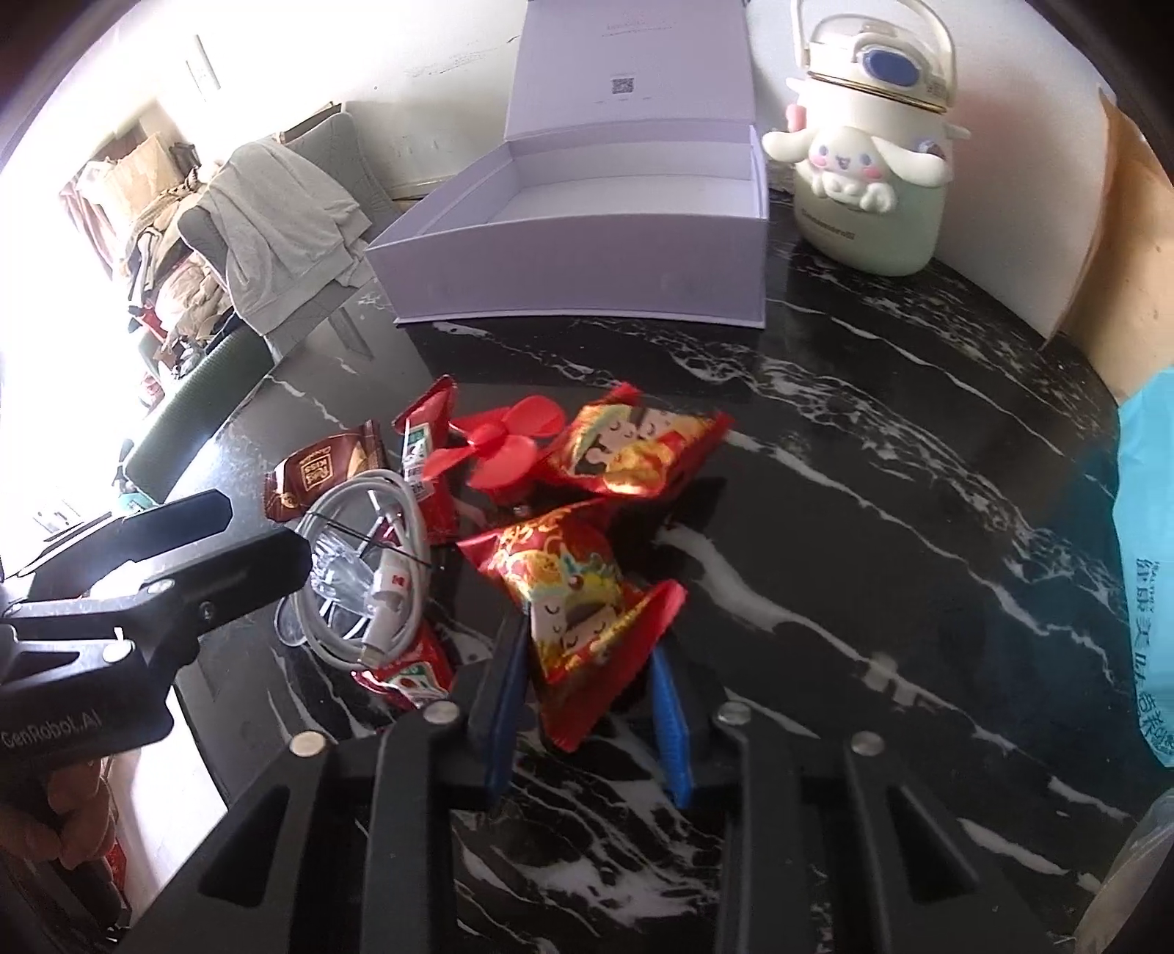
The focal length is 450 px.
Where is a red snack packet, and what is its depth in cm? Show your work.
Pixel: (593, 627)
Endpoints: (546, 514), (626, 685)
Span in pixels = √((626 − 546)² + (685 − 514)²) = 189 px
Real span ≈ 5.0 cm
Depth = focal length × real span / span in pixels = 450 × 5.0 / 189 = 11.9 cm
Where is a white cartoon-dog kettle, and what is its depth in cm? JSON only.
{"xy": [874, 187], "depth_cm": 14.3}
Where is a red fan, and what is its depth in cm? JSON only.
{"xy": [499, 435], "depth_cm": 15.1}
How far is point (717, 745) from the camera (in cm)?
7.3
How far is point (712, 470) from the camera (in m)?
0.162
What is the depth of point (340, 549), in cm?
15.5
